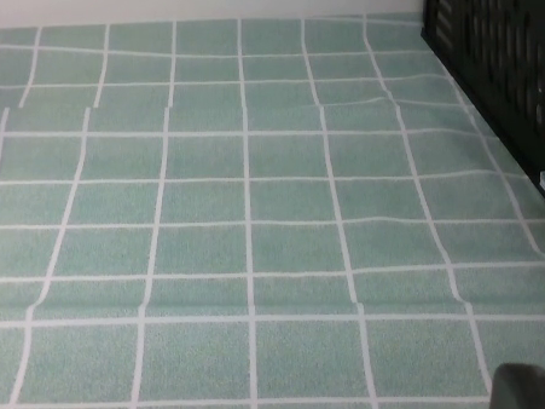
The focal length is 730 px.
**Question:** What's the depth of point (x=51, y=208) in this frame?
**Answer:** 399 mm

**Question:** Is point (x=32, y=7) less than 250 mm from the camera? Write 1 for yes and 0 for no.
**Answer:** 0

**Question:** From this vantage point, how far off is the holder at (x=494, y=30)?
**Answer:** 454 mm

**Question:** Which is the more distant of point (x=516, y=396) and the table at (x=242, y=236)?
**Answer:** The table at (x=242, y=236)

**Question:** Need depth of point (x=312, y=68) from the camera.
**Answer:** 539 mm

**Question:** Estimate the real-world distance between the holder at (x=494, y=30) and the table at (x=242, y=236).
**Answer:** 207 mm

**Question:** Is point (x=157, y=117) nearer the camera than point (x=529, y=320) is? Write 1 for yes and 0 for no.
**Answer:** 0

**Question:** Under 200 mm from the camera, point (x=482, y=252)? Write 1 for yes and 0 for no.
**Answer:** 0

